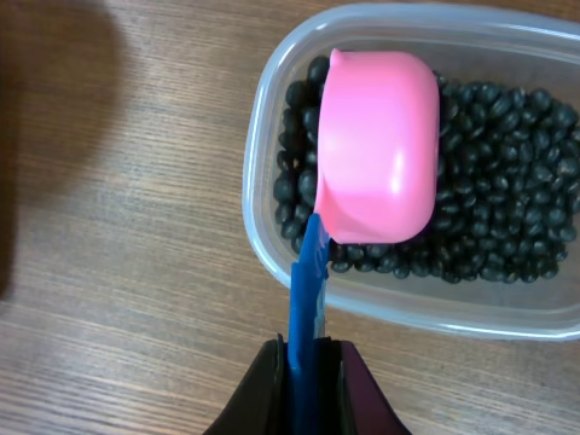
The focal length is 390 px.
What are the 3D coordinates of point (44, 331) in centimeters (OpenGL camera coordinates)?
(-15.6, -7.3, -25.7)

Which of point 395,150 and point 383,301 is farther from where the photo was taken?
point 383,301

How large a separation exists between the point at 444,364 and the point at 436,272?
3.04 inches

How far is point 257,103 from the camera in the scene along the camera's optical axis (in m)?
0.151

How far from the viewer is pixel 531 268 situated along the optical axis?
0.577ft

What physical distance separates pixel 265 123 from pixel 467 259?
0.360ft

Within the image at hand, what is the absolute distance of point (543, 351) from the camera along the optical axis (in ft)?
0.695

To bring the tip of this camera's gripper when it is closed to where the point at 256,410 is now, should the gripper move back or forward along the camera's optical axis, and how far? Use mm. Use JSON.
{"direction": "back", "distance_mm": 32}

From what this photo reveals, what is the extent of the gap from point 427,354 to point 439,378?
0.016 meters

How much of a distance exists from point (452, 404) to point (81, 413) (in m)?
0.232

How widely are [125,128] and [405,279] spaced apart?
18.1 centimetres

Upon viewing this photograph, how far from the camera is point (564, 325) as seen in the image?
141mm

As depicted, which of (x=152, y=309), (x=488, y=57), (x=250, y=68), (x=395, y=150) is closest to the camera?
(x=395, y=150)

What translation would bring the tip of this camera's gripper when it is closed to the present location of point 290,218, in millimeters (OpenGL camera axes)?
(-5, 34, -64)

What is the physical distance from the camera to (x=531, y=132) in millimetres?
173

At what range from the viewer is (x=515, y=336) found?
0.145m

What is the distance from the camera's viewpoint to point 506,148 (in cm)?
17.3

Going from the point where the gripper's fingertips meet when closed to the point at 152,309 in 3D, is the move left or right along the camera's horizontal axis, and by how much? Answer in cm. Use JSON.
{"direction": "left", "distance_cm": 8.9}

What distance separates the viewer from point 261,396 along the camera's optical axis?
0.219 ft

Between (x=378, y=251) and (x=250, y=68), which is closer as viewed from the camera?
(x=378, y=251)

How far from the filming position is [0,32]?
0.243 m

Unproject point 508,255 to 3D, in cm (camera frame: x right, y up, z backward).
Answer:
(10.4, -1.8, -17.9)

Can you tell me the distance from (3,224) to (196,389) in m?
0.160

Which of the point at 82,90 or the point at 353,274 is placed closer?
the point at 353,274

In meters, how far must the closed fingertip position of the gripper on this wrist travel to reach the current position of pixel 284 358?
0.014

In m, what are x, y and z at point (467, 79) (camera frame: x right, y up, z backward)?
(0.078, 0.061, -0.167)

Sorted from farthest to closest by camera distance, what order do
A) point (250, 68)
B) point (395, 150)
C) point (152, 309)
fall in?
point (152, 309) > point (250, 68) > point (395, 150)
